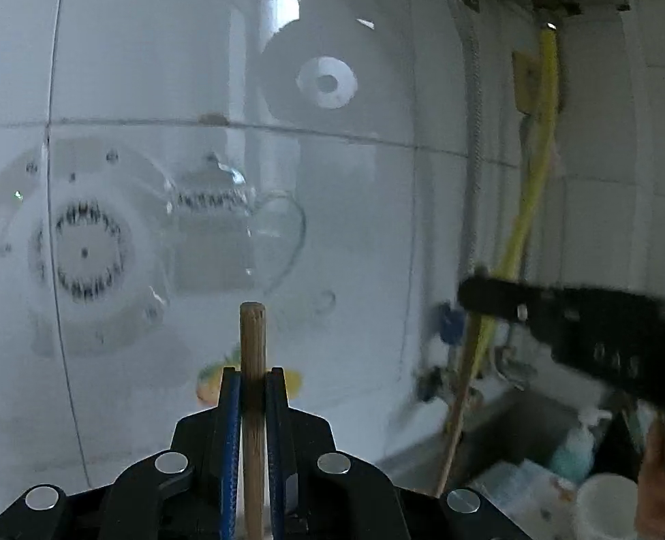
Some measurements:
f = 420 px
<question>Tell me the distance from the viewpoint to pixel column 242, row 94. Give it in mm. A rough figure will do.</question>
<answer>288</answer>
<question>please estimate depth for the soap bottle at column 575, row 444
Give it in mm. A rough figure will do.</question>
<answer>508</answer>
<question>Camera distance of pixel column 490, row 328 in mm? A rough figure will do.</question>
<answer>504</answer>
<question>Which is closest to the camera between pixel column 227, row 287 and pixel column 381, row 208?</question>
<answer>pixel column 227, row 287</answer>
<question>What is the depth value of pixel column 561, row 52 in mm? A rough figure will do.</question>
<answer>517</answer>
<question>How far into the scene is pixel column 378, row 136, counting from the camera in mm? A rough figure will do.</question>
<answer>374</answer>
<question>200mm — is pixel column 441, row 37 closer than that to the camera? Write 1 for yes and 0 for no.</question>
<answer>0</answer>
